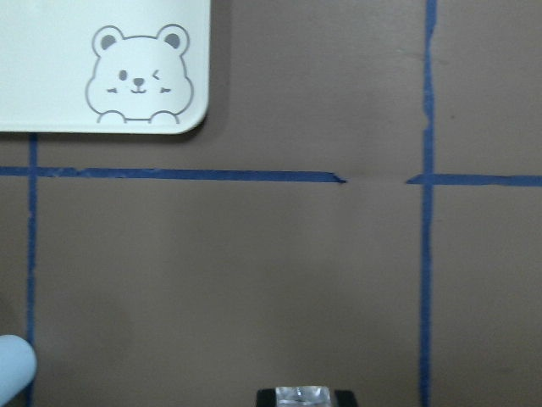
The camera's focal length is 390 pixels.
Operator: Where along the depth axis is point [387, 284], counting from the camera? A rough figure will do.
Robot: Approximately 36 cm.
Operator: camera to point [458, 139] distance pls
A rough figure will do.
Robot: Roughly 36 cm from the viewpoint.
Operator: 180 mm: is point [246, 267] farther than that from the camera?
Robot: Yes
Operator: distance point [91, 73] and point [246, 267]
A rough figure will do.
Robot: It's about 25 cm.
